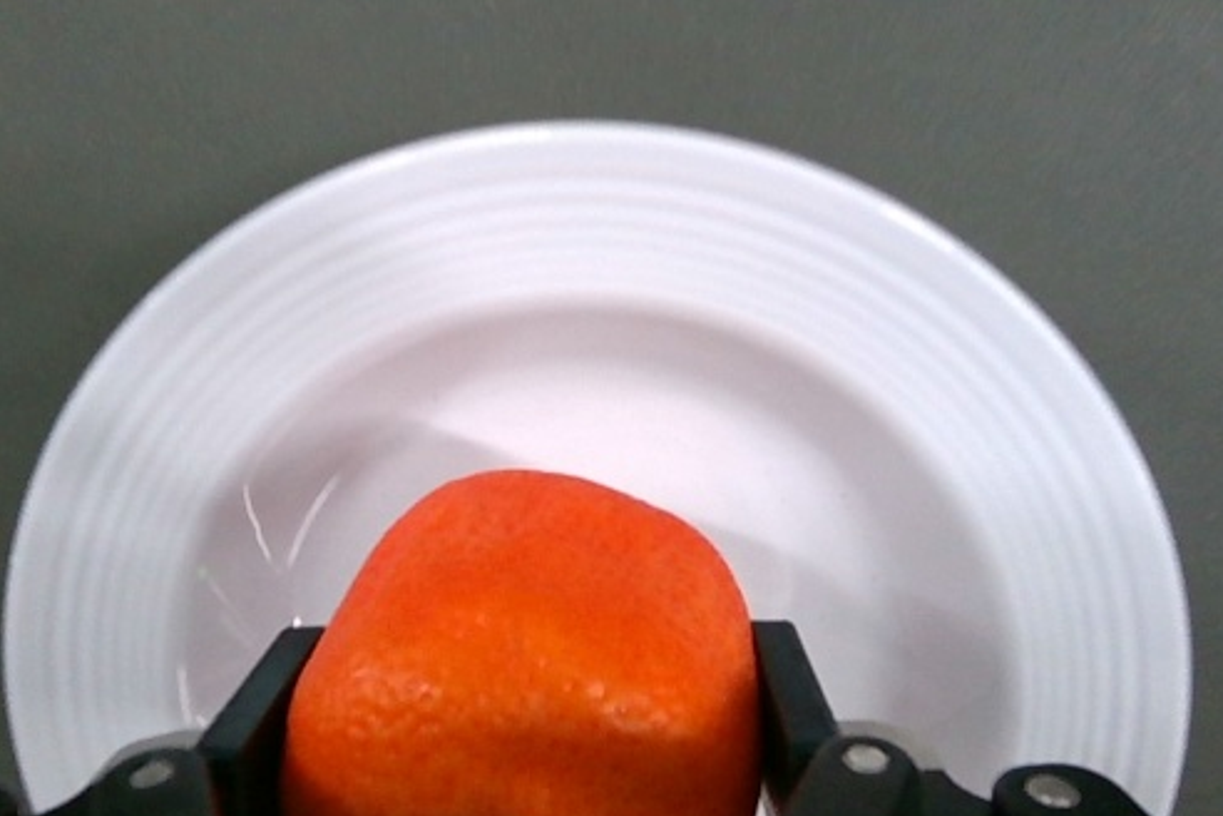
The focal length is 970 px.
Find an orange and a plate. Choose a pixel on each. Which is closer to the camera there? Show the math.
Orange: at (525, 730), depth ≈ 11.0 cm
Plate: at (689, 319), depth ≈ 17.3 cm
Depths: 11.0 < 17.3
Closer to the camera: orange
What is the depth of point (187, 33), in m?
0.191
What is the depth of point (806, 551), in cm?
19.6
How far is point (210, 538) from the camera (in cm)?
18.5
